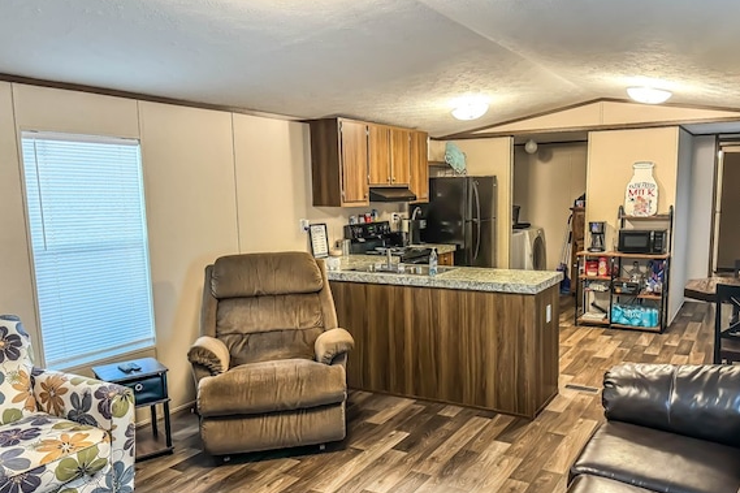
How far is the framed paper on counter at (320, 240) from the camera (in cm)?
522.3
